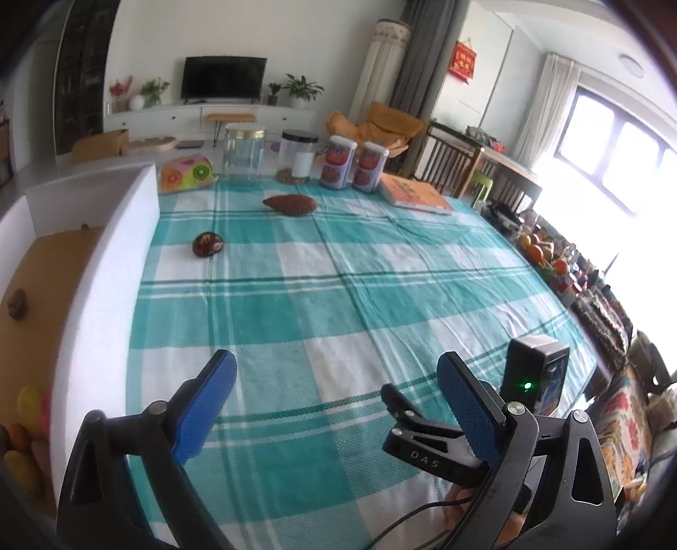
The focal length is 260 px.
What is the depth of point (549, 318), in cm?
44.5
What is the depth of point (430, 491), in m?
0.175
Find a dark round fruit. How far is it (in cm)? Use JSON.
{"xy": [207, 244], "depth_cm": 32.6}
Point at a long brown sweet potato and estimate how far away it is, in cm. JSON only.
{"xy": [291, 204], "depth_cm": 44.4}
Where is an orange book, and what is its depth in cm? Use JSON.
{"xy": [415, 196], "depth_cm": 64.5}
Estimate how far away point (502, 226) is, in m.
0.858
